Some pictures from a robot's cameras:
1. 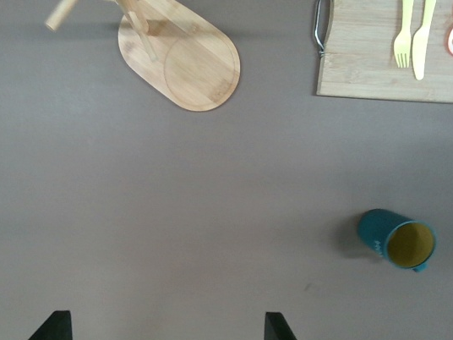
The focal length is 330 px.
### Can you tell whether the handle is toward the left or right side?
left

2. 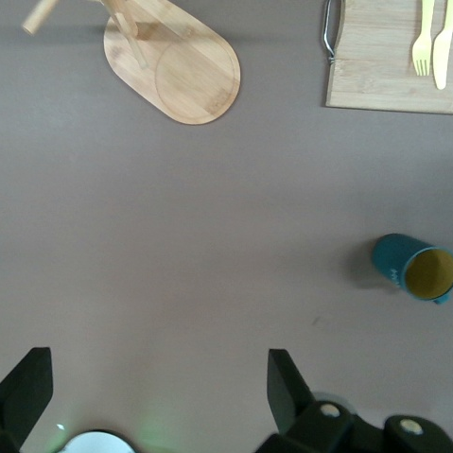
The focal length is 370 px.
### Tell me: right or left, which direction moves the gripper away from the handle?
right

